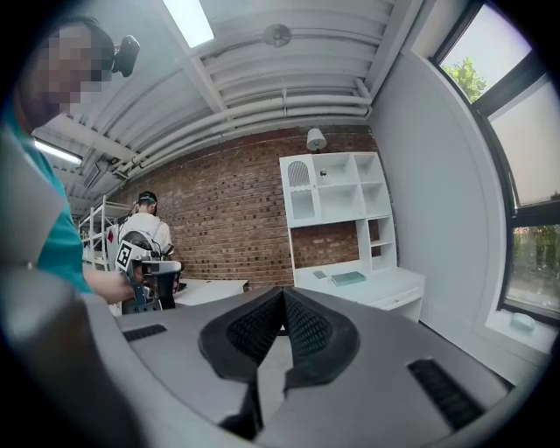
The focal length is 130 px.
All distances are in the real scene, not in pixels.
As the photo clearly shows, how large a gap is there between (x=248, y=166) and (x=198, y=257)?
1.315m

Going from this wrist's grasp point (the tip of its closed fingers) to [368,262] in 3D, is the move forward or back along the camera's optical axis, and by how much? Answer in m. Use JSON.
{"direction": "forward", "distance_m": 0.971}

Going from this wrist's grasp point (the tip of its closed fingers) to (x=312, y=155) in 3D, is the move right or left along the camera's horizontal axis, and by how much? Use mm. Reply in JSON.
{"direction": "right", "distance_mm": 283}

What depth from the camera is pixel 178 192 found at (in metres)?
1.591

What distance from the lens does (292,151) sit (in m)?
1.486

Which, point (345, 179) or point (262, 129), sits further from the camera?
point (262, 129)

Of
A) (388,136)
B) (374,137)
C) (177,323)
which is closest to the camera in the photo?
(177,323)

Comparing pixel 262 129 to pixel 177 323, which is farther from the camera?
pixel 262 129

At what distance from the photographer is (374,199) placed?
48.90 inches

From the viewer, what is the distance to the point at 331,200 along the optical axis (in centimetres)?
134.7

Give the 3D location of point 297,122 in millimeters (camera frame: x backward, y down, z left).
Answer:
(-1393, -1249, -184)

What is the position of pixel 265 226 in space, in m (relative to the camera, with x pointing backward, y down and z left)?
(-1.454, 0.030, 0.192)

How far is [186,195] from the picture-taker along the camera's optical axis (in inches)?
61.94

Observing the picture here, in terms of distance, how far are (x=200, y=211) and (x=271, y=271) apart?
1.163 meters

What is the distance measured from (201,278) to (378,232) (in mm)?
2224

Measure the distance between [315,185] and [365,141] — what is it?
1161 millimetres

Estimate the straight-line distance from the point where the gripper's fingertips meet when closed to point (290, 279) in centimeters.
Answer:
141.7

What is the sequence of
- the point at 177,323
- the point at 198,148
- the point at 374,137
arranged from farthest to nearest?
1. the point at 198,148
2. the point at 374,137
3. the point at 177,323

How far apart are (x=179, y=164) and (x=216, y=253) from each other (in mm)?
1481

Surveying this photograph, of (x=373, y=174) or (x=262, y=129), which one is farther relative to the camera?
(x=262, y=129)

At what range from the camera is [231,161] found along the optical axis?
5.078 feet

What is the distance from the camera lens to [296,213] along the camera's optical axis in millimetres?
1115

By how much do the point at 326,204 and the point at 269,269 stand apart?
3.071 ft

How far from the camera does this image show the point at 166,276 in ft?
0.790

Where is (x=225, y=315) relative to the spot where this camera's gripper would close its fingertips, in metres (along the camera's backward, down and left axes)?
(0.045, -0.002, 0.025)

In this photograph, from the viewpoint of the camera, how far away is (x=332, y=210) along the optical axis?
1.339 m

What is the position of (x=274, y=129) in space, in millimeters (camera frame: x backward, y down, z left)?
(-1538, -1238, 114)
